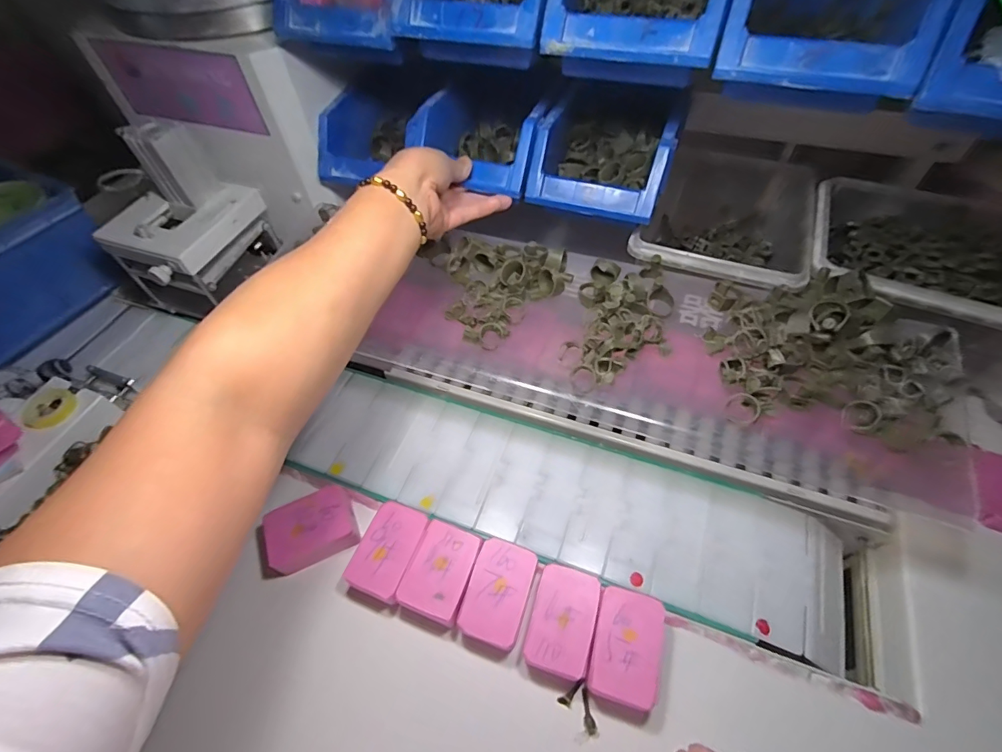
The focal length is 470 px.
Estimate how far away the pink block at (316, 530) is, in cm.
40.3
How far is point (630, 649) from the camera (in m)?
0.33
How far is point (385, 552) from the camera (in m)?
0.38
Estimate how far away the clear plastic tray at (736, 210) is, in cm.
50.2
